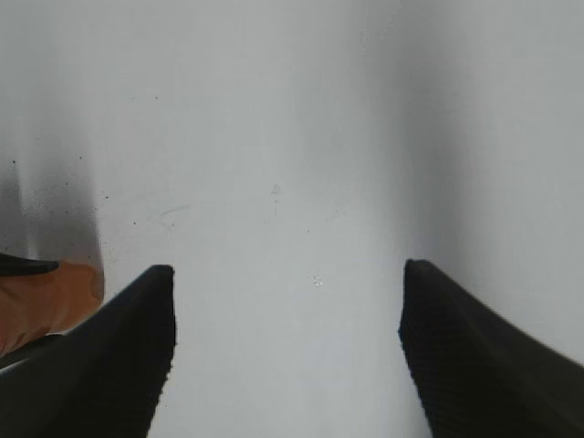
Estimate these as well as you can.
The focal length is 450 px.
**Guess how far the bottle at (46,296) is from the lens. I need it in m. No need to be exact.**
0.35 m

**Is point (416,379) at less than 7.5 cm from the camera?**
no

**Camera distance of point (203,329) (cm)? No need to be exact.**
41 cm

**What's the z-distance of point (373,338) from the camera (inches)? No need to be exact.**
15 in

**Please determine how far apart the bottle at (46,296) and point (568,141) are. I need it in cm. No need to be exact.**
43 cm

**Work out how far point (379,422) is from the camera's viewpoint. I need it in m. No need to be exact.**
0.39 m

